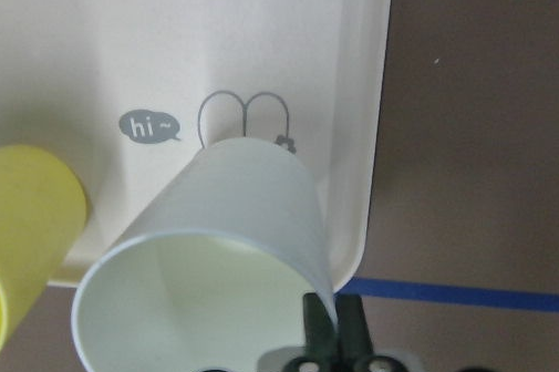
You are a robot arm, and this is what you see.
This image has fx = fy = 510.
To grasp the small drawing near <145, 126>, the gripper must open about 1.5 centimeters.
The length of the small drawing near <145, 126> is about 2.8 centimeters.
